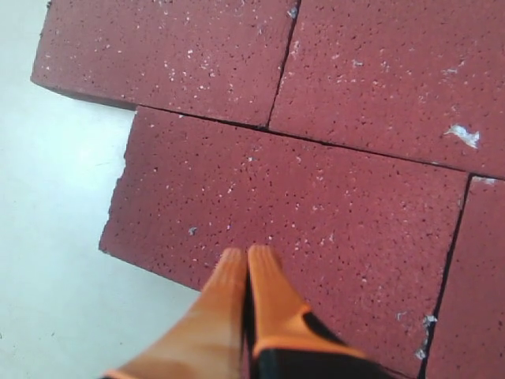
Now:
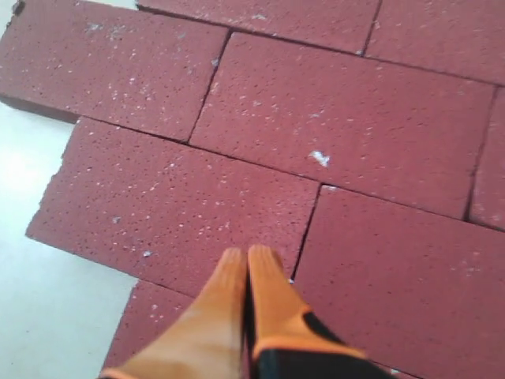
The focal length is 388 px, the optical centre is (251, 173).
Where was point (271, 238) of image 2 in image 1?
[398, 257]
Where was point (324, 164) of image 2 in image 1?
[473, 145]
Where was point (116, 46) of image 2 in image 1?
[167, 12]
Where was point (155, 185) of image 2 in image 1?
[232, 186]
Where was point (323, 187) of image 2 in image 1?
[473, 180]
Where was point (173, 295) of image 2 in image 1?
hidden
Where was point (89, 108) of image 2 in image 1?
[146, 94]
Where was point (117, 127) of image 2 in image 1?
[180, 115]
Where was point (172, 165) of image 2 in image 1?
[250, 159]
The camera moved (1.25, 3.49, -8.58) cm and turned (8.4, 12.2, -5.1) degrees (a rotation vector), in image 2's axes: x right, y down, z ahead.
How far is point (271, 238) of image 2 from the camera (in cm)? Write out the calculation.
Match in image 1: (398, 257)
Lens distortion: small
With the camera's turn undone = (398, 257) rotated by (-8.4, -12.2, 5.1) degrees = (303, 322)
Disparity in y = 322 - 238 = 84 px
Pixels from centre = 322 - 173 = 149 px
Depth = (focal length × move down - pixels from centre × move ahead) / disparity = (388 × 3.49 - 149 × (-8.58)) / 84 = (1354.12 - (-1278.42)) / 84 = 2632.54 / 84 = 31.3 cm
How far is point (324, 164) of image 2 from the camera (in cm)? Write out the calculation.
Match in image 1: (473, 145)
Lens distortion: small
With the camera's turn undone = (473, 145) rotated by (-8.4, -12.2, 5.1) degrees = (373, 217)
Disparity in y = 217 - 164 = 53 px
Pixels from centre = 217 - 173 = 44 px
Depth = (focal length × move down - pixels from centre × move ahead) / disparity = (388 × 3.49 - 44 × (-8.58)) / 53 = (1354.12 - (-377.52)) / 53 = 1731.64 / 53 = 32.7 cm
